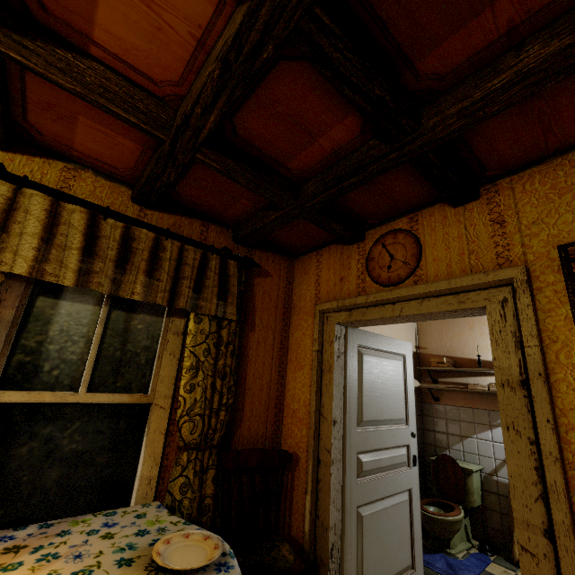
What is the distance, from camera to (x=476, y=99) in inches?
46.4

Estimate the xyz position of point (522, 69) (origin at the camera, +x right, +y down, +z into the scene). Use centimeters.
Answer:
(87, -81, 106)

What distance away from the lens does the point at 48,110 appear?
155 cm

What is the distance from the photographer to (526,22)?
1.03m

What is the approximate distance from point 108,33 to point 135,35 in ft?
0.36

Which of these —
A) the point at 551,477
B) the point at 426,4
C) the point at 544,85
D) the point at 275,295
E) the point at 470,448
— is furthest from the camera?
the point at 470,448

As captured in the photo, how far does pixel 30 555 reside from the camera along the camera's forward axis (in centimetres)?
119

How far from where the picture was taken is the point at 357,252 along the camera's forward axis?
2.46 meters

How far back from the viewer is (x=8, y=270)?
1.45 m

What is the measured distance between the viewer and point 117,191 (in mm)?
2072

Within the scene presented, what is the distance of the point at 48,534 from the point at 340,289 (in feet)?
7.42

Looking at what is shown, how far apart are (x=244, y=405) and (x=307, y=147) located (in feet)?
6.60

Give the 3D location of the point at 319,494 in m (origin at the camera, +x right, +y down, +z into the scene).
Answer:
(0.24, 1.54, 2.14)

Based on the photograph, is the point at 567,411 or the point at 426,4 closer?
the point at 426,4

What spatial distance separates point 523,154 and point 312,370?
2.00 meters

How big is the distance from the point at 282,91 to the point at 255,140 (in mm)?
345

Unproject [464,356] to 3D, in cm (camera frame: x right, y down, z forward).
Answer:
(247, 96, 400)

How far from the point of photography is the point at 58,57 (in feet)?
3.88

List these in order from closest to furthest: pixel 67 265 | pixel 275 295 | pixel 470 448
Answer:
pixel 67 265
pixel 275 295
pixel 470 448

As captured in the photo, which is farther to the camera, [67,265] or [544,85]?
[67,265]

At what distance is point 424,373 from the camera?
14.3ft

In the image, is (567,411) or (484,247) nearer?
(567,411)

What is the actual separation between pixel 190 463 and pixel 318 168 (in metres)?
2.10
